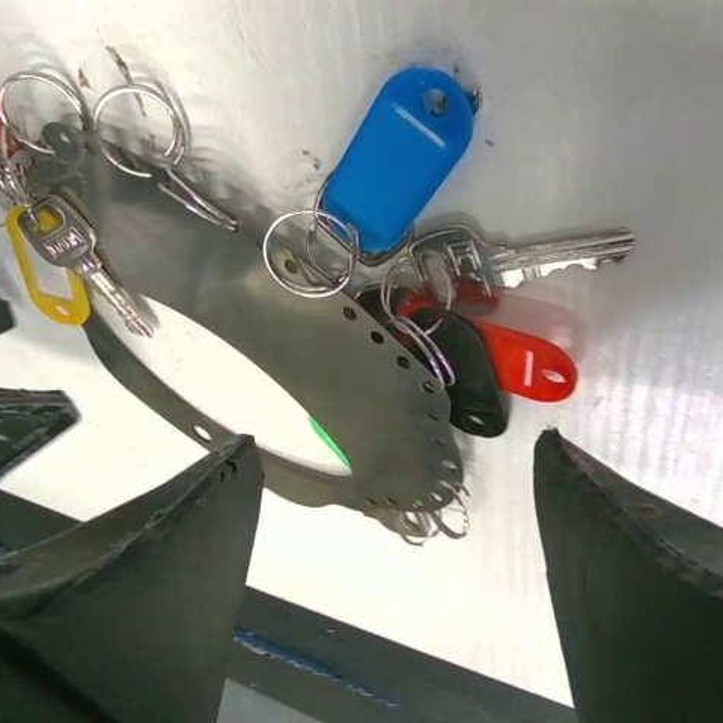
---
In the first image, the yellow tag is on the left.
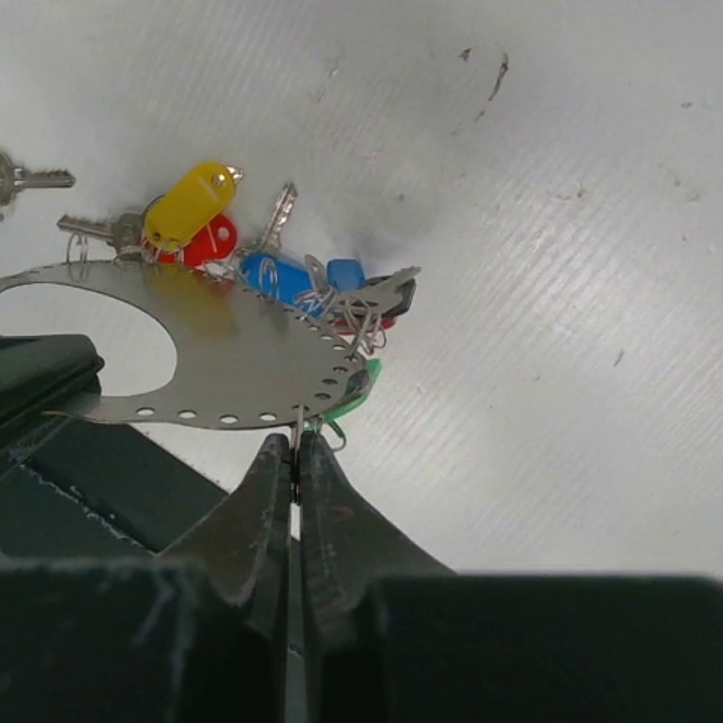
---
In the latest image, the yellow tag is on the left.
